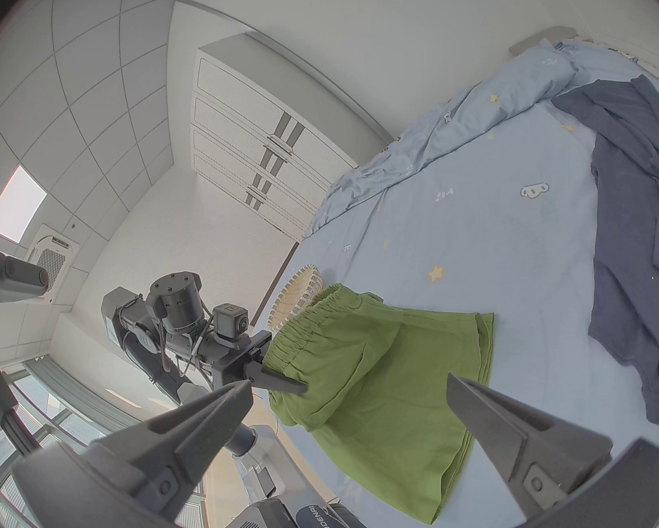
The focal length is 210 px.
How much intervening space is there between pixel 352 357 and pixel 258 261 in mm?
3614

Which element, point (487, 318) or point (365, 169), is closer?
point (487, 318)

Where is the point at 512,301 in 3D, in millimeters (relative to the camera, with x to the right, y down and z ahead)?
(239, 46, 211)

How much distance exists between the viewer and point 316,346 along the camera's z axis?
0.214 m

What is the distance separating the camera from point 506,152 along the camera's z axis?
0.352m

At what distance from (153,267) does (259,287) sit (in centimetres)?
182.9

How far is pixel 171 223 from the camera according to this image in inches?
121.66

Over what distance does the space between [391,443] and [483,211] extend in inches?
16.66

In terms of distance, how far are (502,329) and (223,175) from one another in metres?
2.704

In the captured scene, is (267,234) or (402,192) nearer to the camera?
(402,192)

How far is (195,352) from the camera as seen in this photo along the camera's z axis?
229 mm

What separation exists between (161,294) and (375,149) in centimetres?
176.3

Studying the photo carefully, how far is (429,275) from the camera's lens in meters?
0.368

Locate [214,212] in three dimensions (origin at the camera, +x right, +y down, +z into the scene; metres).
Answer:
(-2.016, -0.919, 3.410)

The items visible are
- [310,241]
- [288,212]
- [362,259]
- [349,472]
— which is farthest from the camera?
[288,212]

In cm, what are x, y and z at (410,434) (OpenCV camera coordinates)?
(10.3, 21.9, 20.7)

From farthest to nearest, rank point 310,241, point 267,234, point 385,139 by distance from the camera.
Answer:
point 267,234
point 385,139
point 310,241

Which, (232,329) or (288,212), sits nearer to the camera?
(232,329)

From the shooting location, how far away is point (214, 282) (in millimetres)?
3237

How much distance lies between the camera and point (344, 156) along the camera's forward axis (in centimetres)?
142.9

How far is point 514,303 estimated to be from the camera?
0.208 meters

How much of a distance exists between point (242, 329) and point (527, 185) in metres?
0.514

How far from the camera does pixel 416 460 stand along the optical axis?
177 millimetres
